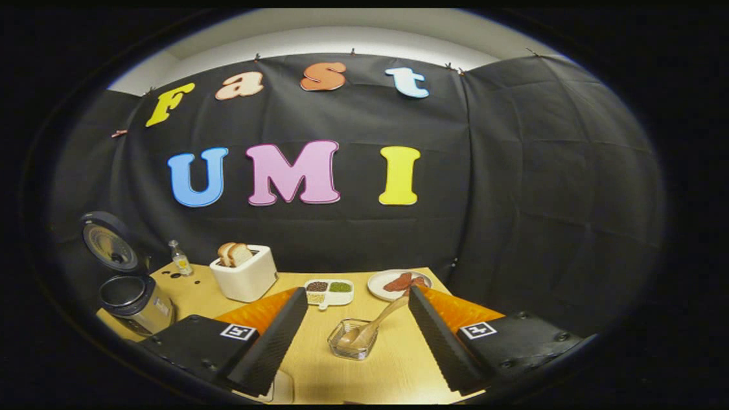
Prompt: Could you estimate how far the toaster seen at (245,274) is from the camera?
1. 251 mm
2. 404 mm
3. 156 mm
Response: 2

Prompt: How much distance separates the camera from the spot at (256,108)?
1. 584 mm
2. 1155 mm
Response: 1

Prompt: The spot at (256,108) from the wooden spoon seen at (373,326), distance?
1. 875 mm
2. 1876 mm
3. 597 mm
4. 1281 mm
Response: 1

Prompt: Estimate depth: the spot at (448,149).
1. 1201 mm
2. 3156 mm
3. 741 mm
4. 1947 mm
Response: 3

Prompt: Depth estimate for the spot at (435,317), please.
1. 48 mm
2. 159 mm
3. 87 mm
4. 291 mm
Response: 3

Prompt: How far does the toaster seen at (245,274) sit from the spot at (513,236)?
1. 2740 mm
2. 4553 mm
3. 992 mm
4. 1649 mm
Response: 3

